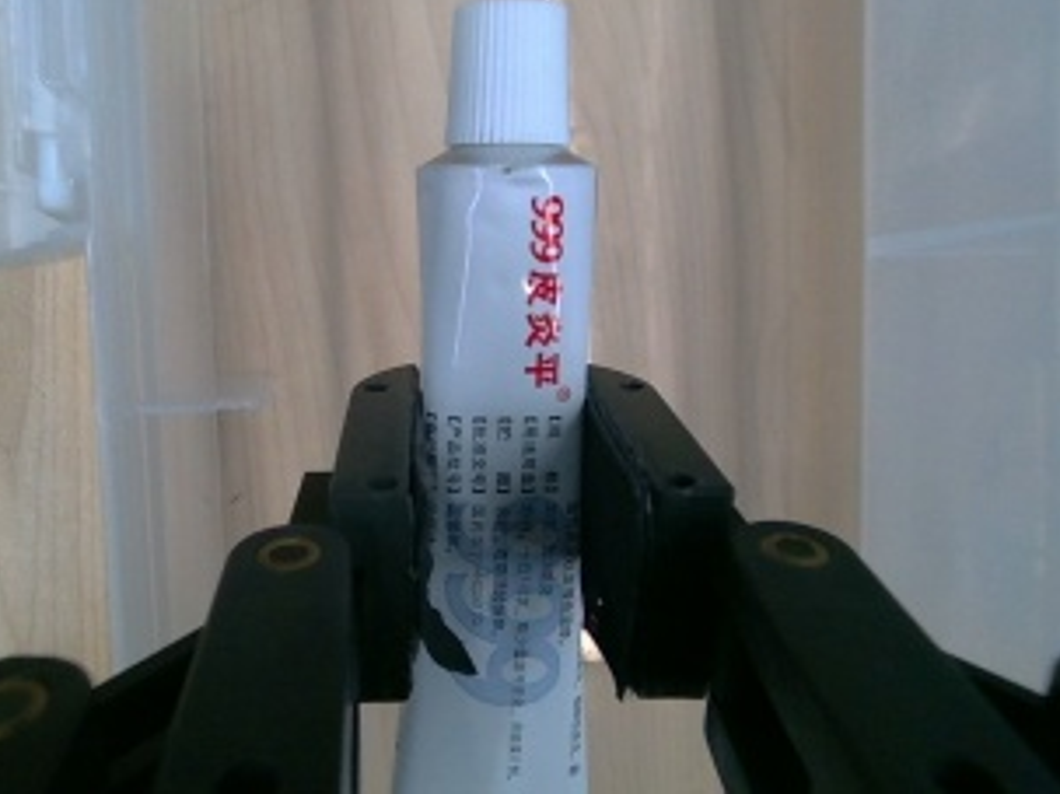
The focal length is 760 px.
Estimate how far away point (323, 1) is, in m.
0.208
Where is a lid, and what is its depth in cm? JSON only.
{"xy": [512, 68], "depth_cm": 9.1}
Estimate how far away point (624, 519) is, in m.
0.081
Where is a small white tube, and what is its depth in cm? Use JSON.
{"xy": [505, 190], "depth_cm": 8.8}
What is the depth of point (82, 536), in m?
0.204
